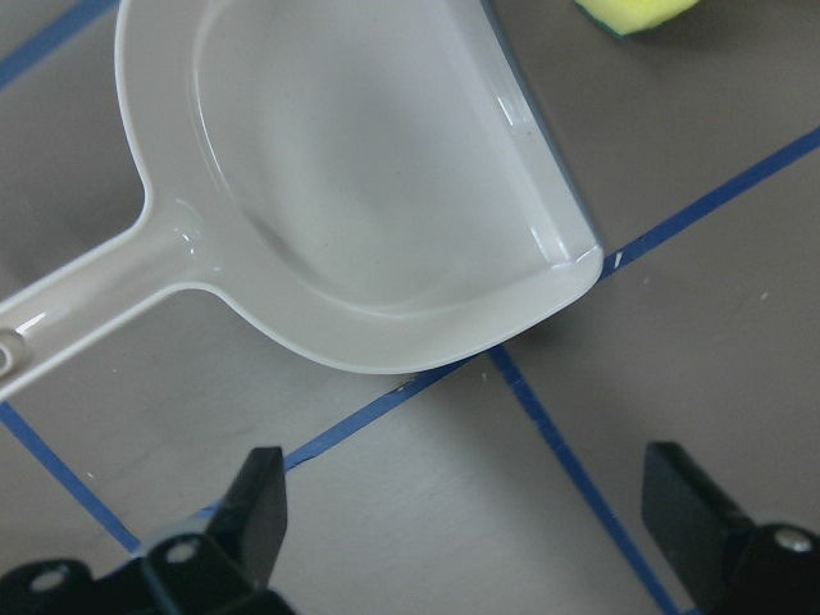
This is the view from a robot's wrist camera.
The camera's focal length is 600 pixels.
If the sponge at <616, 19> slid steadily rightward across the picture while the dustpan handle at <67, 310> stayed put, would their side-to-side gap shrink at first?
no
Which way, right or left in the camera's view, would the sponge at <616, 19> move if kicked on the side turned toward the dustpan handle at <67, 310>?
right
